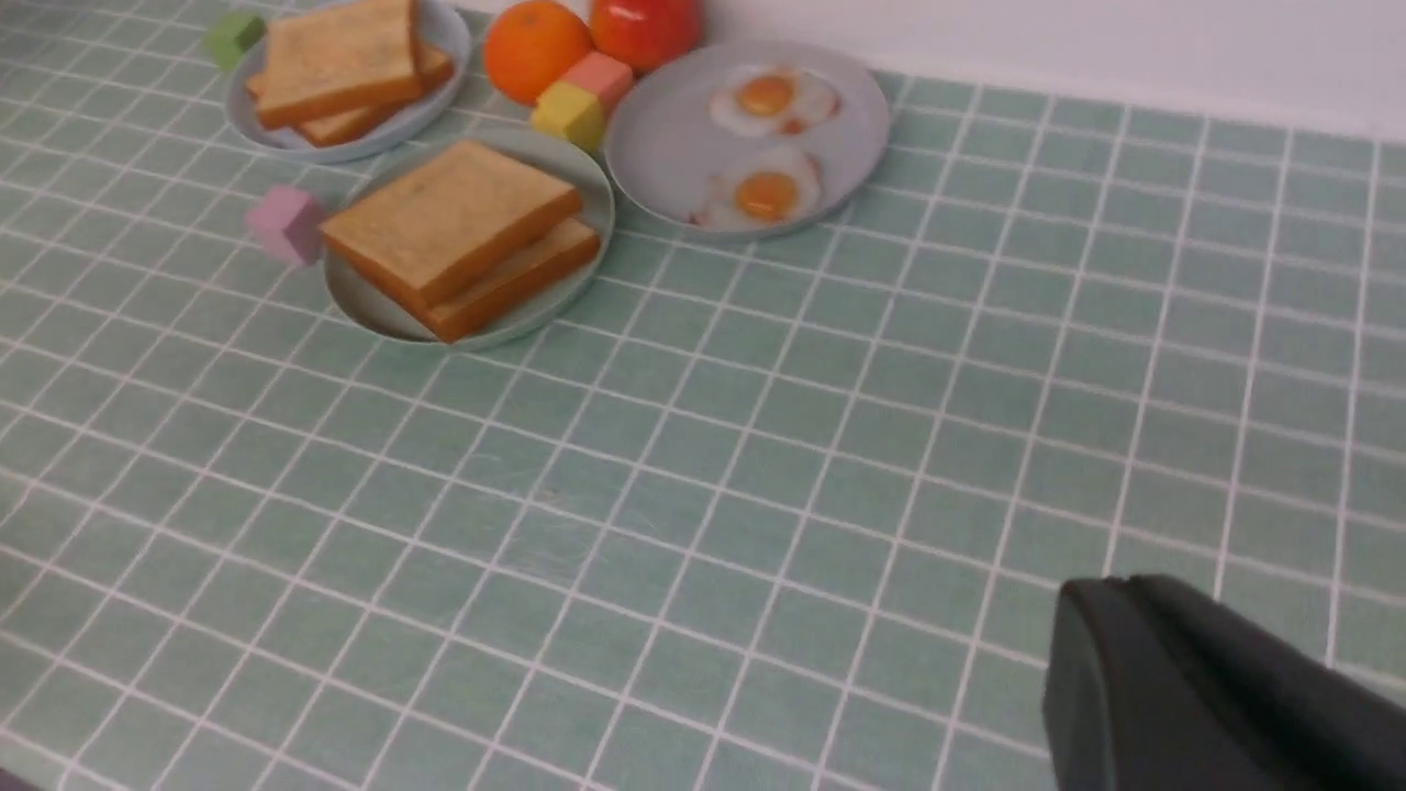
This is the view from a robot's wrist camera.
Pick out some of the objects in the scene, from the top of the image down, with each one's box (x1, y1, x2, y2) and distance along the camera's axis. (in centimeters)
- orange fruit: [482, 0, 593, 107]; 68.2 cm
- toasted bread slice: [255, 0, 424, 129]; 70.0 cm
- toasted bread slice: [246, 40, 455, 147]; 72.8 cm
- gray plate: [604, 41, 890, 239]; 68.1 cm
- pink block: [561, 52, 634, 116]; 68.6 cm
- fried egg: [708, 65, 840, 137]; 68.9 cm
- yellow block: [531, 81, 605, 152]; 66.6 cm
- gray plate: [324, 129, 615, 352]; 62.5 cm
- toasted bread slice: [321, 140, 583, 315]; 57.2 cm
- fried egg: [691, 144, 822, 231]; 64.0 cm
- pink block: [246, 185, 325, 265]; 64.1 cm
- toasted bread slice: [421, 219, 601, 343]; 60.8 cm

